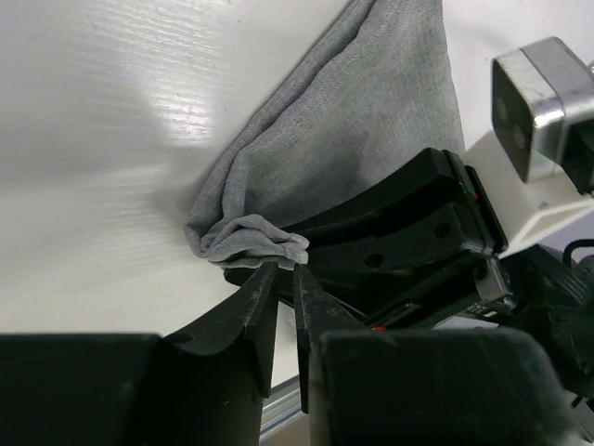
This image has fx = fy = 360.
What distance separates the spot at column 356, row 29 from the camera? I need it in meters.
0.181

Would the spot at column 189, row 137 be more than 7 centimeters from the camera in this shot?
Yes.

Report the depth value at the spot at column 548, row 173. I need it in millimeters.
138

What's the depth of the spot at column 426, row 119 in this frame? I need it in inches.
10.3

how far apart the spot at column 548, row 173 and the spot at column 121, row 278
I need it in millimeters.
197

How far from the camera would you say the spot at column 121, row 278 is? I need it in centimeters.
18.3

